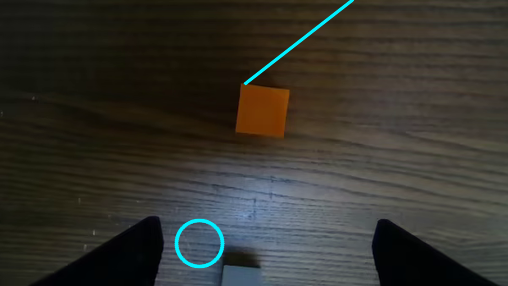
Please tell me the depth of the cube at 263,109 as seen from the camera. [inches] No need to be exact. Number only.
6

